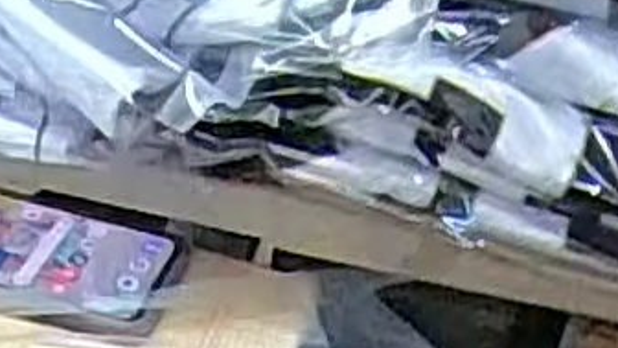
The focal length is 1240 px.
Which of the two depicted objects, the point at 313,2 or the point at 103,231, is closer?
the point at 313,2

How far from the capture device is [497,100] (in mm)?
558

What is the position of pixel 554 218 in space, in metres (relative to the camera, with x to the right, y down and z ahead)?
(0.111, 0.020, 0.566)

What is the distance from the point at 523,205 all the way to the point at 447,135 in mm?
47

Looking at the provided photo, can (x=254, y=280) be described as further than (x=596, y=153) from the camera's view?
Yes

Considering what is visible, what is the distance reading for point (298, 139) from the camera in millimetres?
574

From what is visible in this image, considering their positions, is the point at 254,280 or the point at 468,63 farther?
the point at 254,280

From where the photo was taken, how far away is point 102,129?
1.945 ft

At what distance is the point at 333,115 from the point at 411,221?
61mm

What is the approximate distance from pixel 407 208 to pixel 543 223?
2.43 inches

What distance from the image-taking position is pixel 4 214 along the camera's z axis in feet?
2.10

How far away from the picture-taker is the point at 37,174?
633 millimetres

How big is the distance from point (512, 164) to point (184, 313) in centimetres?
17.1

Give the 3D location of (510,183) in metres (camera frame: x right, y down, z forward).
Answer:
(0.091, 0.004, 0.566)

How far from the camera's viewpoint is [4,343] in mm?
574

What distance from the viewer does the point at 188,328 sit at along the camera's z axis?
59.4cm

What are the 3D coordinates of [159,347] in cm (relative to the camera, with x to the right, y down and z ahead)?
(-7.1, 8.2, 58.6)

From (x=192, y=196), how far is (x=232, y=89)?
79 mm

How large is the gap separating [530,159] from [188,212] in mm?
176

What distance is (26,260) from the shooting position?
2.017ft

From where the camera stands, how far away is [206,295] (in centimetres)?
61.1
